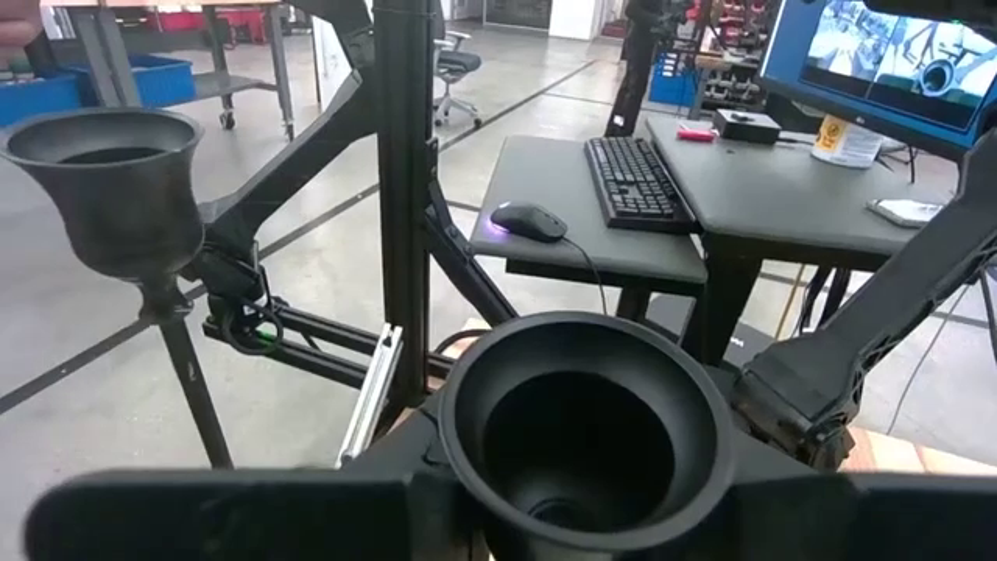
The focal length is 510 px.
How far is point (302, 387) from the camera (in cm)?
170.5
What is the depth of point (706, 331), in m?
0.798
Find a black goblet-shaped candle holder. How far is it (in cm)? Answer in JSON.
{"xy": [577, 421], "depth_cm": 8.8}
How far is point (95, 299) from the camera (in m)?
2.001
